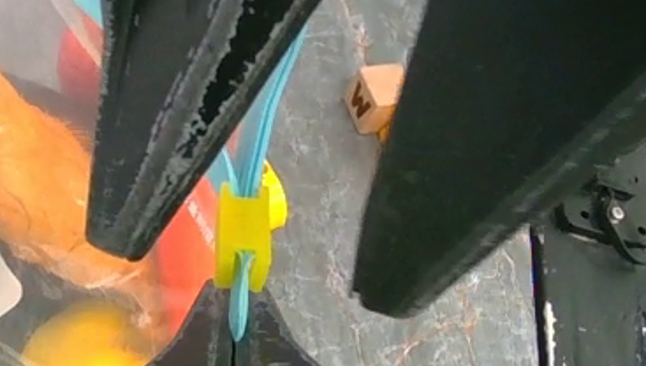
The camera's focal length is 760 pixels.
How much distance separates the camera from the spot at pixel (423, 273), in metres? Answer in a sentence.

The estimated depth of the spot at pixel (423, 273) from the camera is 0.118m.

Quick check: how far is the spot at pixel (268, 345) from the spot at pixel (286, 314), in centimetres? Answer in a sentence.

The vector from the spot at pixel (268, 345) to the spot at pixel (286, 314) has a length of 29.1cm.

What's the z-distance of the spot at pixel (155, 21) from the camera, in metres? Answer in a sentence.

The spot at pixel (155, 21) has a depth from the camera of 0.092m.

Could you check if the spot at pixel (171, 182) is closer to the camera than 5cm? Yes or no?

No

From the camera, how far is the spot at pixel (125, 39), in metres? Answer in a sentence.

Looking through the camera, the spot at pixel (125, 39) is about 0.097m away.

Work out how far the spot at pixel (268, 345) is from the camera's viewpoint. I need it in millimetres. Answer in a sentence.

The camera sees the spot at pixel (268, 345) at a depth of 105mm.

